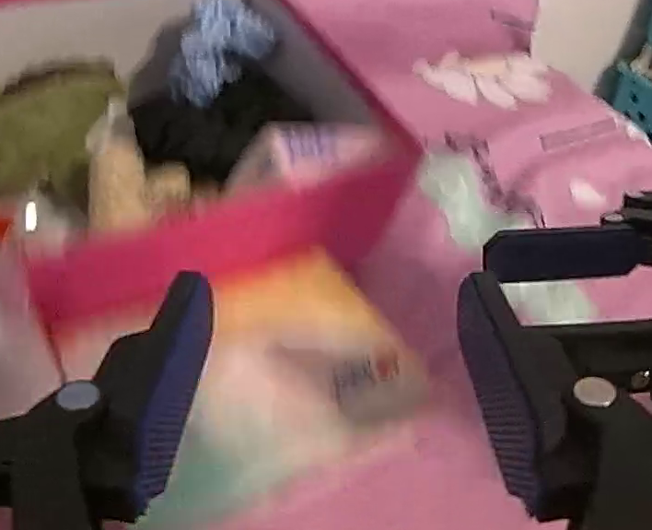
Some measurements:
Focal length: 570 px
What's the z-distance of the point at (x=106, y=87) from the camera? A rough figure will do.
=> 26 centimetres or so.
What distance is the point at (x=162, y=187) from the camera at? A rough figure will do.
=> Approximately 24 centimetres.
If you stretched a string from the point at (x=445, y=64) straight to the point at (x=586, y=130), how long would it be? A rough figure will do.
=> I'd say 15 centimetres.
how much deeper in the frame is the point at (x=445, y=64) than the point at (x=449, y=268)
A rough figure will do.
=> 19 centimetres more distance.
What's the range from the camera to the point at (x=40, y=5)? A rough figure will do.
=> It's 25 centimetres away.
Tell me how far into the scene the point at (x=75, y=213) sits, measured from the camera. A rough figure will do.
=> About 25 centimetres from the camera.
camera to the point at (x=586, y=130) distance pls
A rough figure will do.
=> It's roughly 46 centimetres from the lens.
